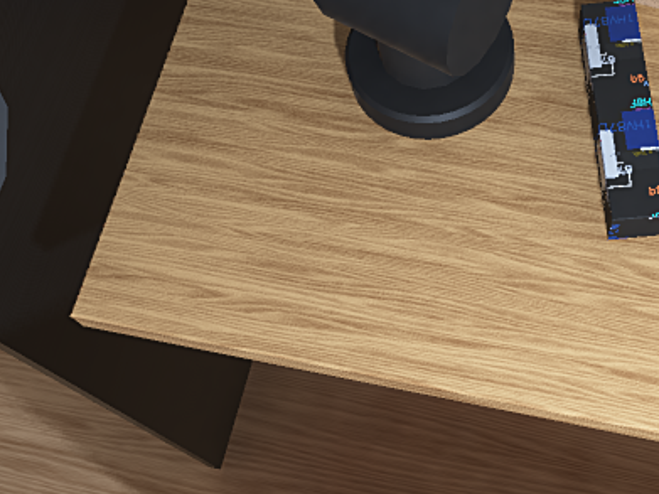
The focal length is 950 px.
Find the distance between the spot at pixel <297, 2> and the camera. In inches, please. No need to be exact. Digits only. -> 34
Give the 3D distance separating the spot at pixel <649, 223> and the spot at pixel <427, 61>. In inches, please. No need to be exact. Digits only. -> 8
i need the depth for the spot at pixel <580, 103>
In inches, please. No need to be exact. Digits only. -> 30
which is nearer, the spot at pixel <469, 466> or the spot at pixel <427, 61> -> spot at pixel <427, 61>
